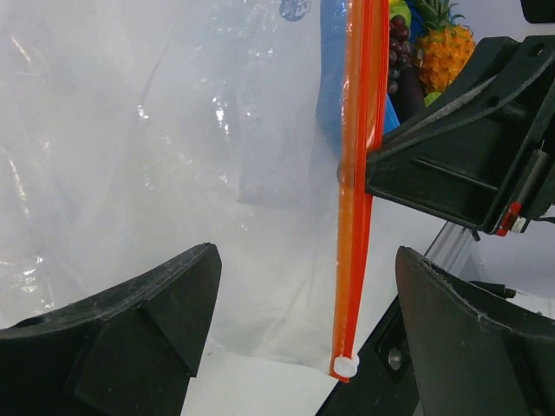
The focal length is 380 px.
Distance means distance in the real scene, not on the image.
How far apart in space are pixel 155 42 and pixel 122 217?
0.184 metres

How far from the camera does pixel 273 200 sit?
1.467ft

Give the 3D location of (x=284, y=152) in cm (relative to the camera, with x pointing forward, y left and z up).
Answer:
(47.3, -0.9, 7.0)

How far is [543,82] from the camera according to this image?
166 millimetres

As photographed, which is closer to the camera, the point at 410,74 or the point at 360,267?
the point at 360,267

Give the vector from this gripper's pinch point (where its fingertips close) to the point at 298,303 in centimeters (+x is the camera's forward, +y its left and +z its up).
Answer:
(29.0, -1.4, -9.4)

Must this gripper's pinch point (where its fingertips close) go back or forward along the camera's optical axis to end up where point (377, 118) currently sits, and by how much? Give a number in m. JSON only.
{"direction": "forward", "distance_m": 0.033}

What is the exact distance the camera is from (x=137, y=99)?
1.225 feet

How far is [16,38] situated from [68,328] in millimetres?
344

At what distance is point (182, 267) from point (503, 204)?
0.158m

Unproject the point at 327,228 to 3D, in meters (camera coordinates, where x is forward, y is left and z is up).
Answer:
(0.491, -0.066, -0.027)

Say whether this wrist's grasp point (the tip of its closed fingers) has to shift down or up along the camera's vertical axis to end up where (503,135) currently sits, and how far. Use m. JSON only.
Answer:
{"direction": "up", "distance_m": 0.055}

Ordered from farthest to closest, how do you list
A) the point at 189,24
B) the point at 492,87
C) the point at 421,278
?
the point at 189,24 > the point at 492,87 > the point at 421,278

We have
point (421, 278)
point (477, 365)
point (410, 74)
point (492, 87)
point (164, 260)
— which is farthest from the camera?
point (410, 74)

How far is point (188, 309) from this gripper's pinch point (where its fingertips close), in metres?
0.049

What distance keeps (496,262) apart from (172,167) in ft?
2.250

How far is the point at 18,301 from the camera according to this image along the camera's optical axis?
0.946ft

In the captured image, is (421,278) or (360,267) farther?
(360,267)

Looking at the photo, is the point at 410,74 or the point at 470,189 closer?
the point at 470,189

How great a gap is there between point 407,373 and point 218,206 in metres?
0.371

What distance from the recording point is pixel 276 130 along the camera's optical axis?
0.472 m

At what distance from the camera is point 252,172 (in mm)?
438

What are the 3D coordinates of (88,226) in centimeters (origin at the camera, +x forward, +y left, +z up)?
(32.5, 15.4, -1.5)

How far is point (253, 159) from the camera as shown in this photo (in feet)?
1.449

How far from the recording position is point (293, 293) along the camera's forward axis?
43.7 cm

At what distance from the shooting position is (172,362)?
11.0 centimetres

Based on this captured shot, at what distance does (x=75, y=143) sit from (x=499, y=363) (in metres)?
0.352
